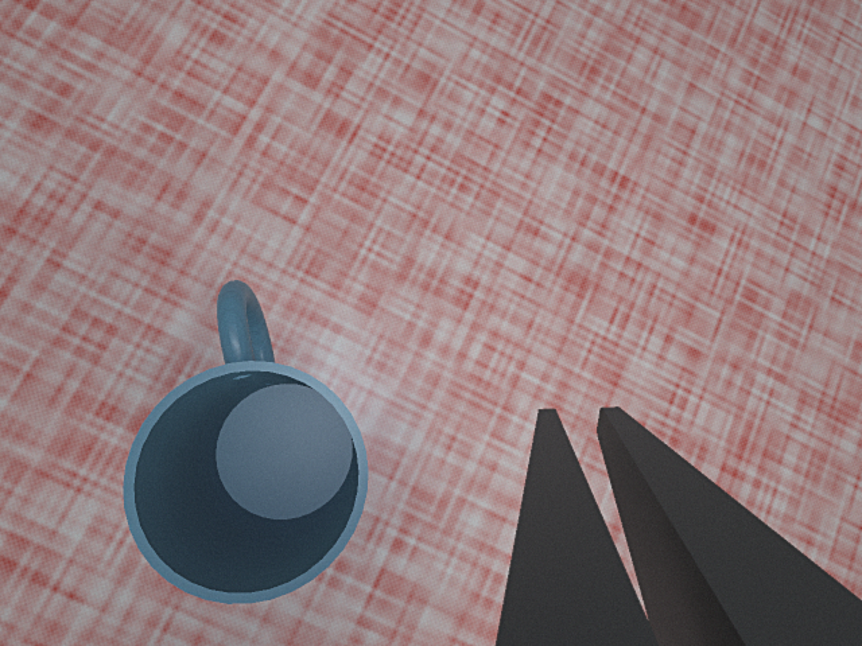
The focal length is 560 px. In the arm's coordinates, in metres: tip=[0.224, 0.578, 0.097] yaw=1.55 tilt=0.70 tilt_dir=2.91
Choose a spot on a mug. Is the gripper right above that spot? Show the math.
Mug: pixel (245, 471)
Going straight down, the gripper lands at: (439, 411)
Offset right in the picture ≈ -0.097 m
Offset up in the picture ≈ -0.025 m
Picture right, in the arm's axes = (cos(yaw), sin(yaw)) = (cos(1.55), sin(1.55)) = (0.021, 1.000)
Picture up, in the arm's axes = (-sin(yaw), cos(yaw)) = (-1.000, 0.021)
Move = offset right × picture right + offset up × picture up = -0.097 × (0.021, 1.000) + (-0.025) × (-1.000, 0.021) = (0.023, -0.098) m
Target = tip + move = (0.224, 0.578) + (0.023, -0.098) = (0.247, 0.480) m
Length of the move = √(0.023² + (-0.098)²) = 0.101 m
Lined up (within 0.02 m)? 0.101 ≥ 0.02, so no
